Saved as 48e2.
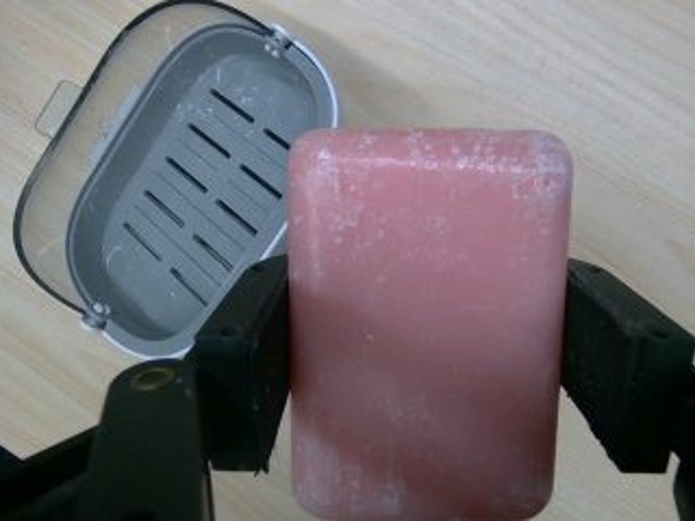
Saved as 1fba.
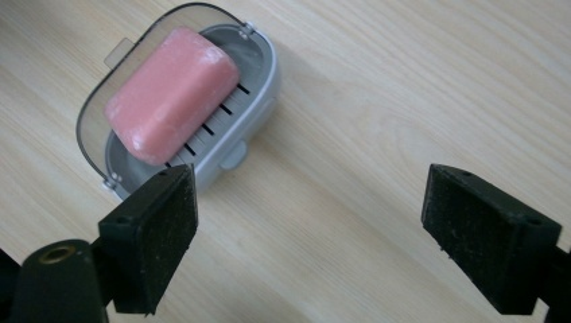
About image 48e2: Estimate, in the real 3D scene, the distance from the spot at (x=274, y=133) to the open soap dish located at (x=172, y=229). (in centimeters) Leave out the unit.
5.7
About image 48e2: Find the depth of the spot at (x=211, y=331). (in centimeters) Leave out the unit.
7.2
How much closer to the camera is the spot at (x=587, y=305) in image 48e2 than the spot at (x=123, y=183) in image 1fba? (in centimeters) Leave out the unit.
9.6
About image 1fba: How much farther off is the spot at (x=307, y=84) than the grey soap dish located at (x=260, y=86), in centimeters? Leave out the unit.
3.9
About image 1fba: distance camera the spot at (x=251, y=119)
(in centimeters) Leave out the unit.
18.2
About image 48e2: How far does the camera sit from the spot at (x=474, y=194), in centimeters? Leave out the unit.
7.6
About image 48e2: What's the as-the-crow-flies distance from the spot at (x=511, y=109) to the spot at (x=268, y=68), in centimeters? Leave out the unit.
10.2
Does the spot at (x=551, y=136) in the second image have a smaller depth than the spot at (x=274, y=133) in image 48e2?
no
